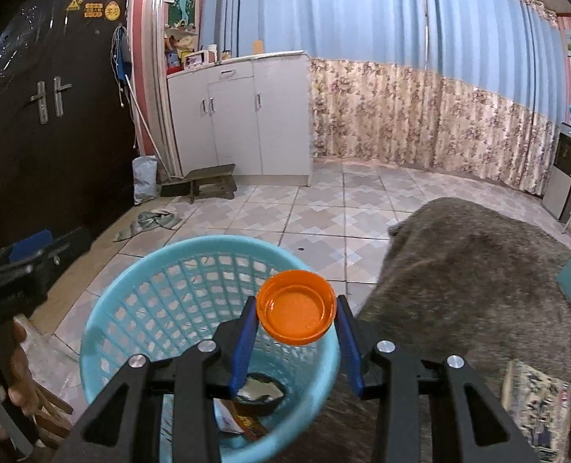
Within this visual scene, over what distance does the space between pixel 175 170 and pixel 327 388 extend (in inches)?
73.95

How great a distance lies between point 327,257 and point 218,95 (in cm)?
123.9

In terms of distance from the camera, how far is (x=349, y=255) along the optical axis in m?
1.032

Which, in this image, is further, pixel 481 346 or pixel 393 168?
pixel 393 168

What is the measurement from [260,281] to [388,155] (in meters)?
2.083

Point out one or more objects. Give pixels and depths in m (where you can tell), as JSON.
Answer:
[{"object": "grey furry blanket", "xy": [470, 279], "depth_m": 0.194}, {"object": "patterned packet", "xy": [536, 404]}, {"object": "orange bottle cap", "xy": [296, 308], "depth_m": 0.114}]

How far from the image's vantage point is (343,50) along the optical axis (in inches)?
60.14

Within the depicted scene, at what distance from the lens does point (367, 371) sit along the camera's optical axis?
64mm

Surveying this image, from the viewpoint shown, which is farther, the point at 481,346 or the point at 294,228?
the point at 294,228

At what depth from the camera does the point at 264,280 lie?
0.288 m

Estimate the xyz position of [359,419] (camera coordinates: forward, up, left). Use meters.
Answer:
(0.112, -0.118, -0.045)

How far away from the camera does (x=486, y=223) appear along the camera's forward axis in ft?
0.875

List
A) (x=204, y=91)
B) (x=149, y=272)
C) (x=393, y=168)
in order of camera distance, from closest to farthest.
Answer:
(x=149, y=272), (x=204, y=91), (x=393, y=168)

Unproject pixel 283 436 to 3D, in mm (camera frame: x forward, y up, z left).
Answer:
(106, -123, 2)

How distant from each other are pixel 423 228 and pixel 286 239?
876 millimetres

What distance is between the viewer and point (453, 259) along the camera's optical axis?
0.718ft

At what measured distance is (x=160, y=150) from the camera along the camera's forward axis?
1.582 m

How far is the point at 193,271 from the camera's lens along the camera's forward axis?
11.54 inches
